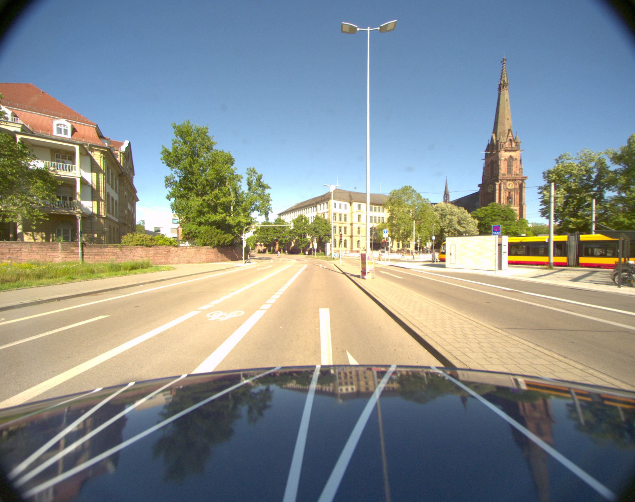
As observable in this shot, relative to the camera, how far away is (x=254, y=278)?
47.1 feet

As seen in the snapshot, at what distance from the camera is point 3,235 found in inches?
1074

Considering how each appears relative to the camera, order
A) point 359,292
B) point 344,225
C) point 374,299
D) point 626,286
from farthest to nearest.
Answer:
point 344,225, point 626,286, point 359,292, point 374,299

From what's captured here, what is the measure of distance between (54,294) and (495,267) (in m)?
25.5

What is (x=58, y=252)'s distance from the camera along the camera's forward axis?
19.2 metres

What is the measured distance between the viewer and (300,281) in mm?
12682

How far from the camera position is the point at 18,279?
34.8 feet

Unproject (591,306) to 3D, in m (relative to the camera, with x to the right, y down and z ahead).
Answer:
(8.53, 1.64, 6.98)

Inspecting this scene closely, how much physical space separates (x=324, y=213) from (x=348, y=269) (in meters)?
63.5

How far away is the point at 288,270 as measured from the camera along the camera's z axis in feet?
62.7

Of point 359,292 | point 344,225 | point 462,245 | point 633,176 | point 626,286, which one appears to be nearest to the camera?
point 359,292

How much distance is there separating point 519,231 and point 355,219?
53472 mm

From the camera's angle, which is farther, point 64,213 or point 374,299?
point 64,213

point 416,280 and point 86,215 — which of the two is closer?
point 416,280

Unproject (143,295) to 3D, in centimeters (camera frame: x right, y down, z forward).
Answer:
(-725, 176, 924)

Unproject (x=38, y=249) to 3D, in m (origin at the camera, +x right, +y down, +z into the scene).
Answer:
(-23.24, -0.35, 18.50)

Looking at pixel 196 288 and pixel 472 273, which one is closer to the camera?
pixel 196 288

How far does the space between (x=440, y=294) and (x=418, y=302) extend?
2617mm

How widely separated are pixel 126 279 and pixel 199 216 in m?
20.2

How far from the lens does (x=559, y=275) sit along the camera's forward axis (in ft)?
49.9

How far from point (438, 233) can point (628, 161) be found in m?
34.1

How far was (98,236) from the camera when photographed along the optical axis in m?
29.7

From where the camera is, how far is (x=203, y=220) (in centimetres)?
3146
